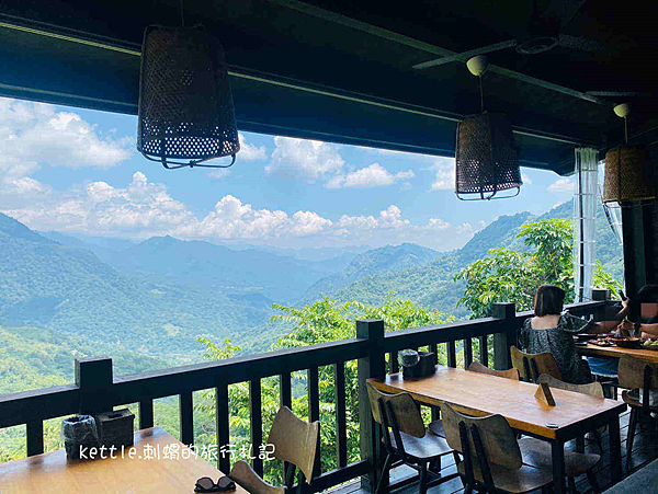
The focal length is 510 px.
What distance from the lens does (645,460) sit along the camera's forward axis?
304cm

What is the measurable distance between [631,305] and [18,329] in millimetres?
25610

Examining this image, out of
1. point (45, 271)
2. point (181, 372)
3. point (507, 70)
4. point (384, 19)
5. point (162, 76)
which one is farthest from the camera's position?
point (45, 271)

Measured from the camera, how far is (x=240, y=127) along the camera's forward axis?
3564mm

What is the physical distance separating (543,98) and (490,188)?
2.41m

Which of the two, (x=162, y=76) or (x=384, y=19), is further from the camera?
(x=384, y=19)

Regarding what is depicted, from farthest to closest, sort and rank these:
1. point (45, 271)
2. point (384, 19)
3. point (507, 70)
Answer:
point (45, 271), point (507, 70), point (384, 19)

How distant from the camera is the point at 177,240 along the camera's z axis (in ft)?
121

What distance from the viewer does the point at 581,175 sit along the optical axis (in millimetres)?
6051

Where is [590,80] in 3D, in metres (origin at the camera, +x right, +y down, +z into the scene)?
(2.33, -1.48, 4.50)

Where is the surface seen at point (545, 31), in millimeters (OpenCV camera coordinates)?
(1017, -1014, 2377)

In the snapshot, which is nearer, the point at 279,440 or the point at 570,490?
the point at 279,440

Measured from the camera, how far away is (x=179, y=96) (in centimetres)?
175

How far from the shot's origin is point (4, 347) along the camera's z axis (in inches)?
814

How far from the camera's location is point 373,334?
2814mm

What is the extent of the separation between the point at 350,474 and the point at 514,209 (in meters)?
47.4

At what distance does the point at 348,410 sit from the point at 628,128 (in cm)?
813

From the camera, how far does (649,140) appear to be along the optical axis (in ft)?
18.7

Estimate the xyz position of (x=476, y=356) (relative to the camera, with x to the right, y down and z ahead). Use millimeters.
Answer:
(4050, 3011, 13898)

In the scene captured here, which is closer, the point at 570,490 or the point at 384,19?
the point at 570,490

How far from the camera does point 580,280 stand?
608 centimetres

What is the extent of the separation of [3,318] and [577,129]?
29578 mm

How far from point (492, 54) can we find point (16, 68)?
9.70 ft
